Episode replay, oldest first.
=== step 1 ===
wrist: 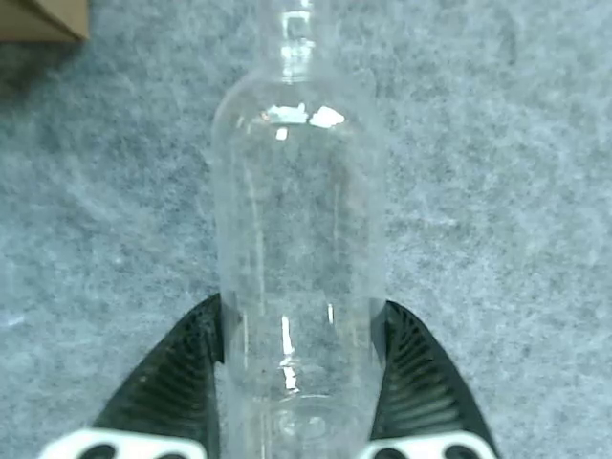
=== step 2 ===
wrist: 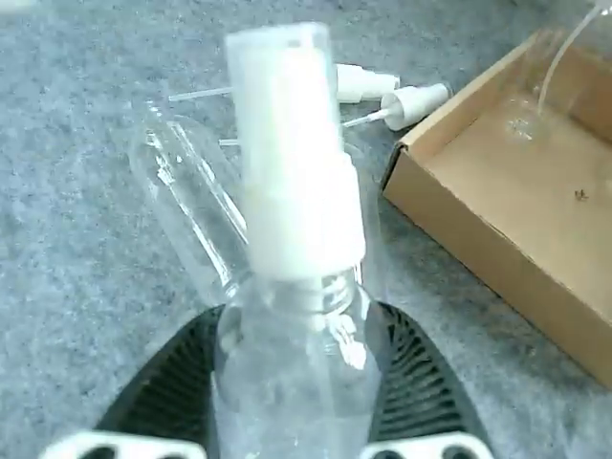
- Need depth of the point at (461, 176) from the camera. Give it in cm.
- 25 cm
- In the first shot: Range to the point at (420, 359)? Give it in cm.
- 10 cm
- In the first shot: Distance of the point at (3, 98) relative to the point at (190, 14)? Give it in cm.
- 7 cm
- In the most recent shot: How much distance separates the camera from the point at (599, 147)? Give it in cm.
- 28 cm
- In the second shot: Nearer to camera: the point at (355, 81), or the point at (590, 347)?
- the point at (590, 347)
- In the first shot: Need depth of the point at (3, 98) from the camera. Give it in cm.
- 15 cm
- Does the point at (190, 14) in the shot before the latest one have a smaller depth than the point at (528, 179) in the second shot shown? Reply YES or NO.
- YES
